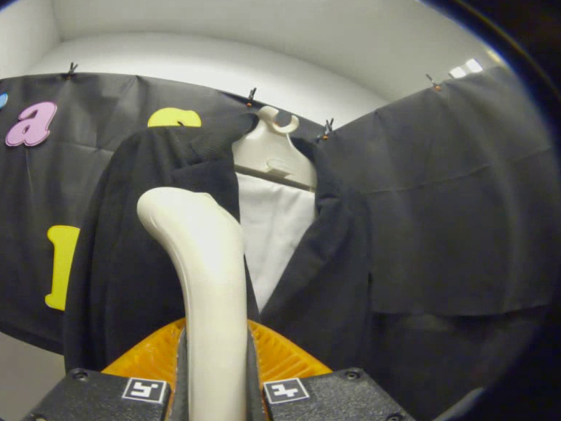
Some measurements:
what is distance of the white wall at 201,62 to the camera Approximately 95.2 cm.
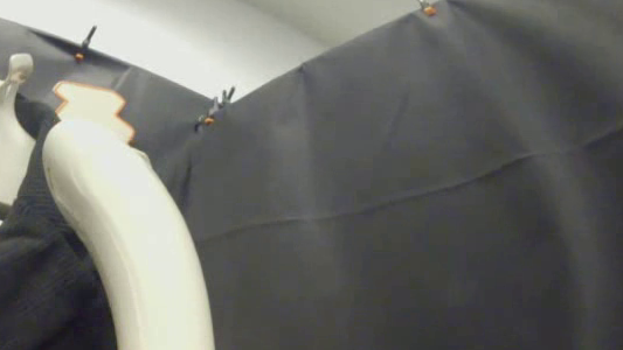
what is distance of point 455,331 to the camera Approximately 30.9 cm.
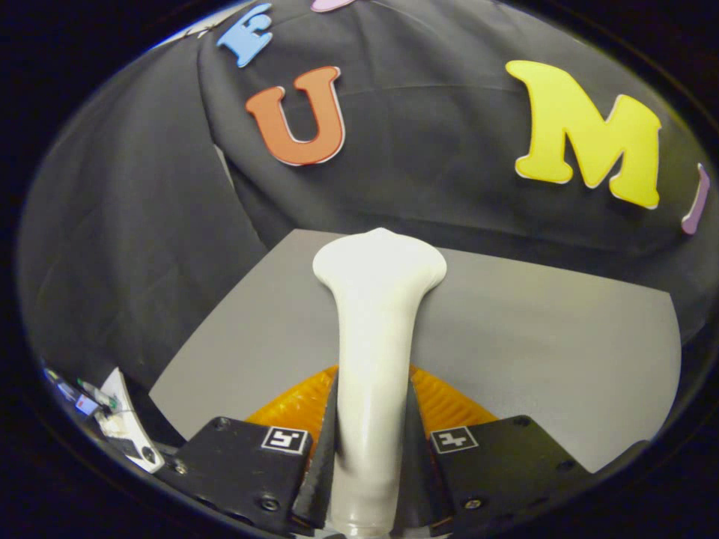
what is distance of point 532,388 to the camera Approximately 11.2 cm.
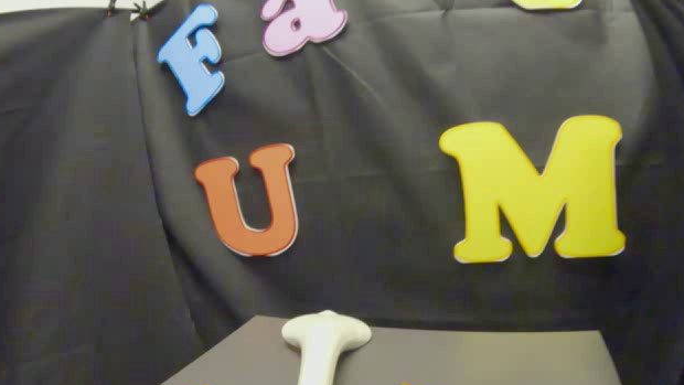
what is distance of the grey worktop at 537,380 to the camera Approximately 28.0 cm.
